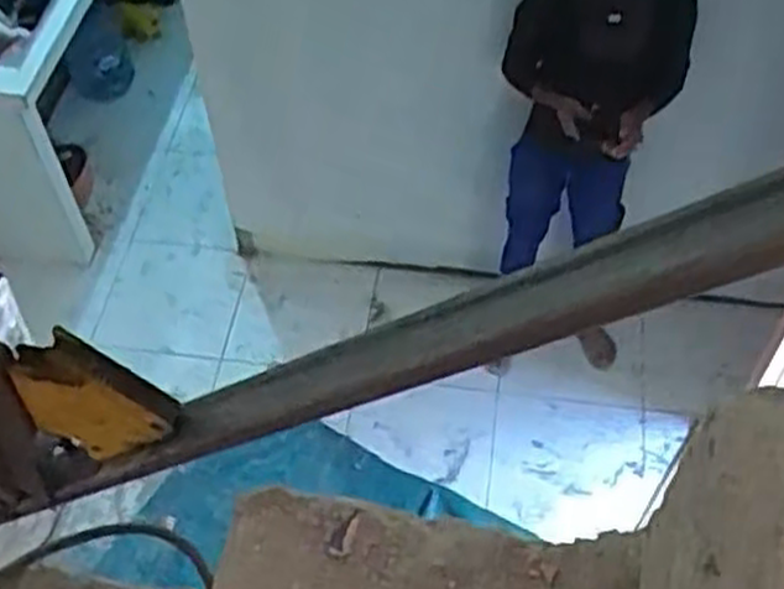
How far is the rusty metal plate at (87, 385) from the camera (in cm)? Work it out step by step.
Edges: (0, 342), (154, 442)
Real size ≈ 9.7 cm
Size in pixels = √((154 − 0)² + (442 − 342)²) = 184 px
Focal length ≈ 960 px
Distance = focal length × real size / size in pixels = 960 × 9.7 / 184 = 50.6 cm
